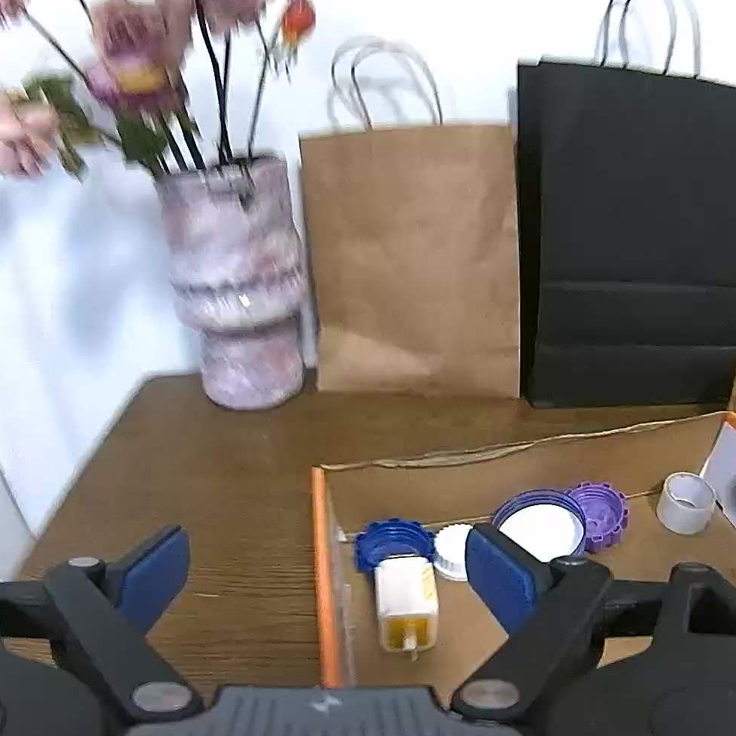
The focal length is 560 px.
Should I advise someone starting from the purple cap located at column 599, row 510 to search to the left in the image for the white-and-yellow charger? yes
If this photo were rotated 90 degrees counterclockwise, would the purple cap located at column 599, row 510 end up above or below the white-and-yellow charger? above
